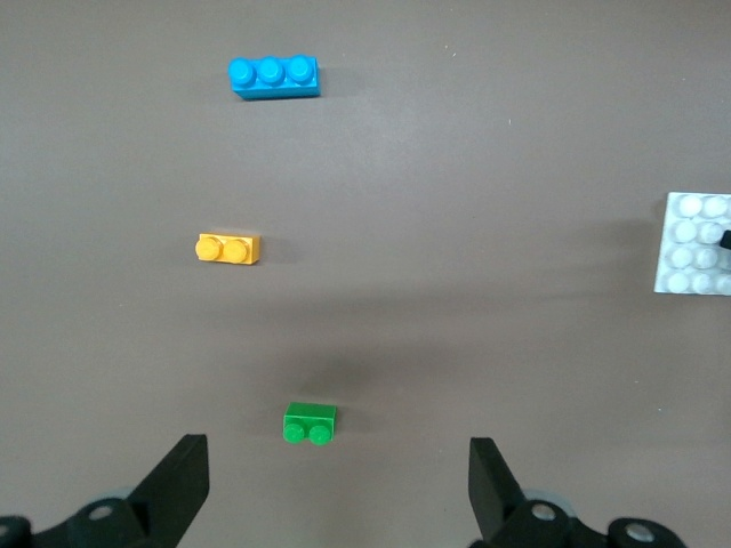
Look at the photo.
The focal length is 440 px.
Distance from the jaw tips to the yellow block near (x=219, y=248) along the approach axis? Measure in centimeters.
35.1 centimeters forward.
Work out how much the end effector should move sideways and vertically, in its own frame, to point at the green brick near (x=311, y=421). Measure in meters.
Shift 0.064 meters left and 0.153 meters down.
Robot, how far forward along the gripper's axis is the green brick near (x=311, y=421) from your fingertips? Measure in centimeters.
38.3 centimeters along the approach axis.
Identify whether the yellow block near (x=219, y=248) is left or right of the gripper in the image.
The yellow block near (x=219, y=248)? left.
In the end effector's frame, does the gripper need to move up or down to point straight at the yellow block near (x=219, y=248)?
Move the gripper up.
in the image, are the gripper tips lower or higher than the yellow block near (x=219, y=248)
In the image, the gripper tips appear lower than the yellow block near (x=219, y=248).
